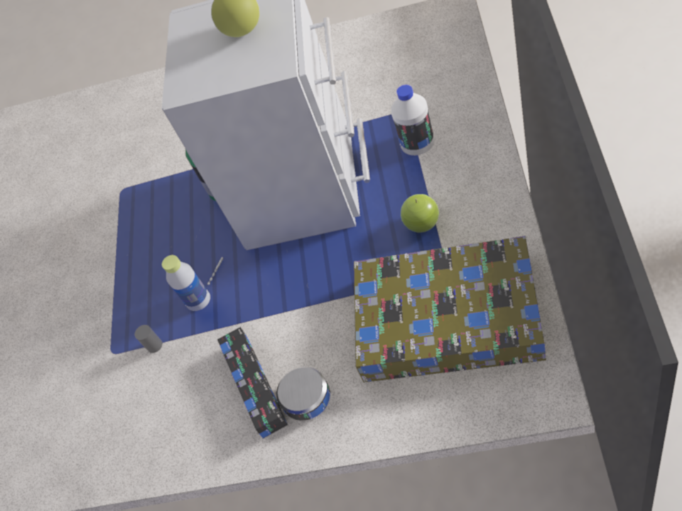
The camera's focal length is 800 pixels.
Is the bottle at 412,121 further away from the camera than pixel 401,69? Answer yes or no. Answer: no
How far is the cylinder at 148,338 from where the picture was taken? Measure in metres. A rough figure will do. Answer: About 1.4 meters from the camera.
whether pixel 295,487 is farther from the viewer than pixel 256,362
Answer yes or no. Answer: yes
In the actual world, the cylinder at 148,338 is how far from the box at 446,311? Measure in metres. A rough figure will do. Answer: roughly 0.5 meters
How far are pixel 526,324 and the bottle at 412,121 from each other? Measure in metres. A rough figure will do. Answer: Looks like 0.5 meters.
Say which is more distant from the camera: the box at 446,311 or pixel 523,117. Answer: Farther: pixel 523,117
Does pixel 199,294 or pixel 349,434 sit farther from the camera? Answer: pixel 199,294
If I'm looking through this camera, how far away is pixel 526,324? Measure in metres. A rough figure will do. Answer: Close to 1.2 meters.
